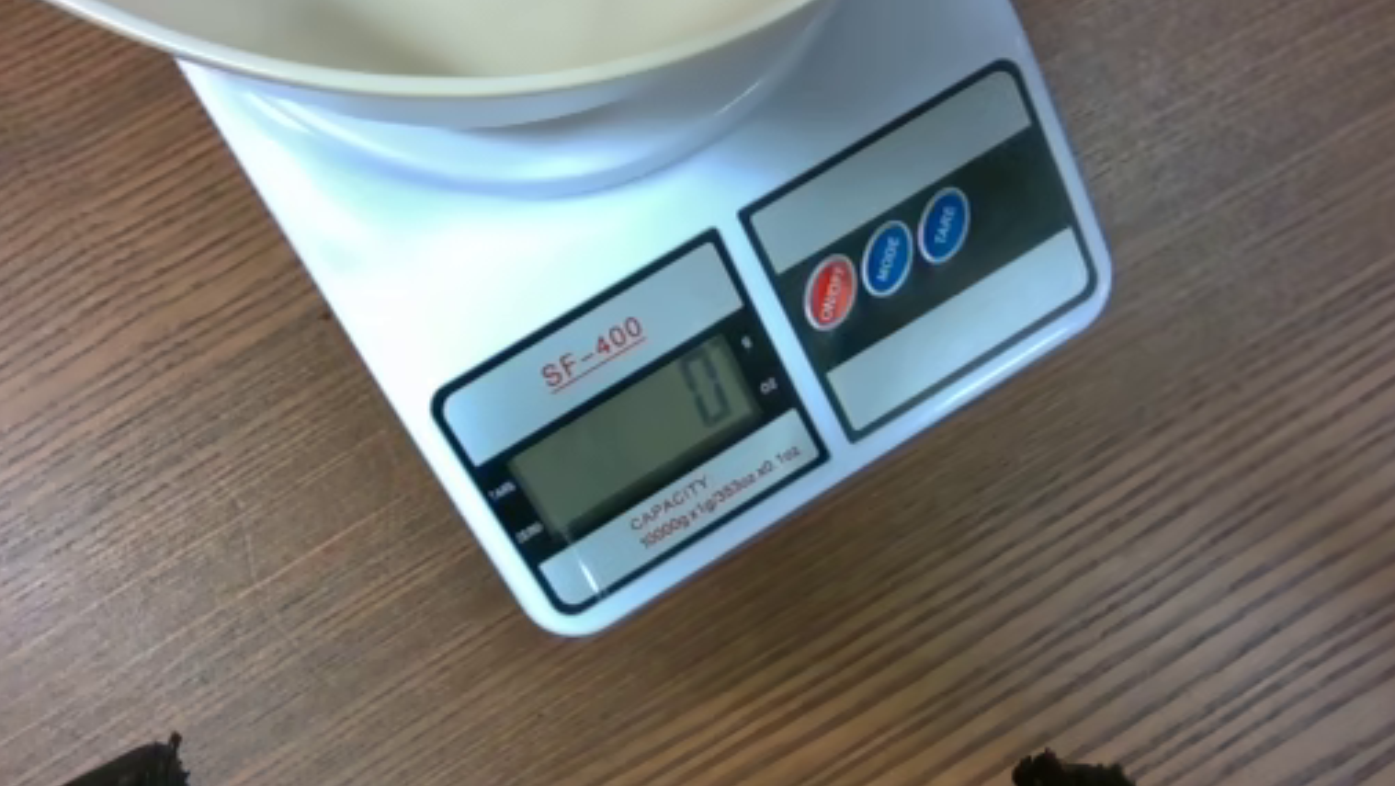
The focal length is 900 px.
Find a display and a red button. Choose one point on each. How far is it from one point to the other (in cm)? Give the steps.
Display: pixel (685, 404), depth ≈ 18.7 cm
Red button: pixel (831, 293), depth ≈ 18.8 cm
Difference across the image ≈ 3.9 cm
Depth difference = 18.8 − 18.7 = 0.1 cm
Straight-line distance = √(difference across the image² + depth difference²) = √(3.9² + 0.1²) = 3.9 cm
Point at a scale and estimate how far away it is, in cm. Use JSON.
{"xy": [676, 290], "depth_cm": 18.1}
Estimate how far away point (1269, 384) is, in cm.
22.6
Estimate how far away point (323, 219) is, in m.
0.169
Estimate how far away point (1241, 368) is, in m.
0.224
